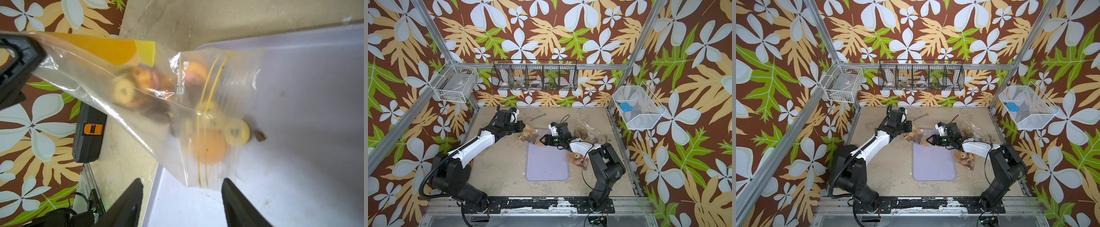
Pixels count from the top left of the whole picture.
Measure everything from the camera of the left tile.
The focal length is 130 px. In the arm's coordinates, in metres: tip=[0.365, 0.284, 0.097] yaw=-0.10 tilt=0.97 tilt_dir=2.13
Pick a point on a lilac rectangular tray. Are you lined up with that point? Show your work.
Lilac rectangular tray: at (295, 78)
Going straight down, the gripper lands at: (227, 171)
Error right in the image ≈ 0.077 m
Error up in the image ≈ 0.088 m
Image right, in the arm's axes = (cos(yaw), sin(yaw)) = (cos(-0.10), sin(-0.10)) = (0.995, -0.100)
Image up, in the arm's axes = (-sin(yaw), cos(yaw)) = (0.100, 0.995)
Move = error right × image right + error up × image up = 0.077 × (0.995, -0.100) + 0.088 × (0.100, 0.995) = (0.085, 0.080) m
Goal = tip + move = (0.365, 0.284) + (0.085, 0.080) = (0.450, 0.364) m
Distance to move = √(0.085² + 0.080²) = 0.117 m
Lined up (within 0.02 m)? 0.117 ≥ 0.02, so no
